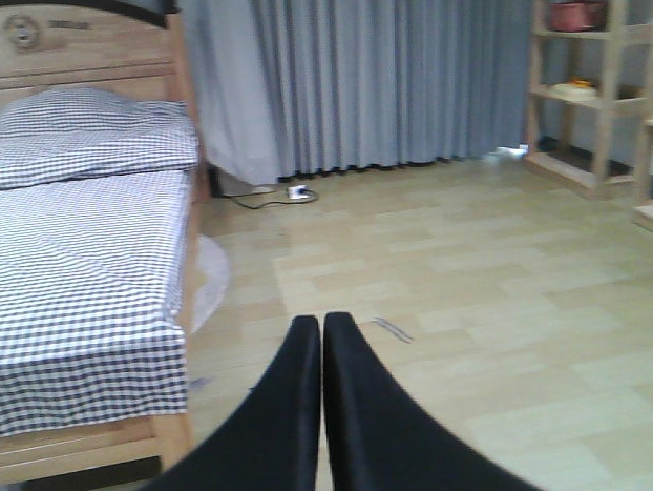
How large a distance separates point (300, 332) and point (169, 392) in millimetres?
1031

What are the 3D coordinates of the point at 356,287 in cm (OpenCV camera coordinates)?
(11.7, 16.3, 203.2)

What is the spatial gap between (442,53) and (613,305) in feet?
6.43

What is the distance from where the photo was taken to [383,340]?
67.67 inches

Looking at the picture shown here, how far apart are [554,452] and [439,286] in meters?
0.81

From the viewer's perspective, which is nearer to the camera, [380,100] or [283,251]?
[283,251]

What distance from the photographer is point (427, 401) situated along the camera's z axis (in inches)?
57.35

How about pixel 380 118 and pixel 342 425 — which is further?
pixel 380 118

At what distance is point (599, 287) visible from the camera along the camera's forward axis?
1.95 m

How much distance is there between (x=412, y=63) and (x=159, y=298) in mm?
2570

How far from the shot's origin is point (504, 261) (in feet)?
7.09

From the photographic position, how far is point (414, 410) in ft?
0.26

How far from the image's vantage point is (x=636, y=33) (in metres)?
2.40

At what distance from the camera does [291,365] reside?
9.4 centimetres

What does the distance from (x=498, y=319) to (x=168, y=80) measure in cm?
200.9

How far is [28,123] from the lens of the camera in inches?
92.16

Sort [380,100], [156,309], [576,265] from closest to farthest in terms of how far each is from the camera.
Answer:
[156,309], [576,265], [380,100]

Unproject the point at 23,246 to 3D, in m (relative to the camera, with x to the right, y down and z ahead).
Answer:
(-0.747, 0.002, 1.289)

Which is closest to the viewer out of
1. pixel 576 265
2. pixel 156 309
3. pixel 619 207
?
pixel 156 309

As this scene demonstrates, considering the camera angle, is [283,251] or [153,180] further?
[283,251]

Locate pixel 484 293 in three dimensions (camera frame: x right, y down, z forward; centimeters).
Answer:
(58.0, 17.6, 194.2)

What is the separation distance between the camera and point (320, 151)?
3282 millimetres

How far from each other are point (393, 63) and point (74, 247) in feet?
7.72
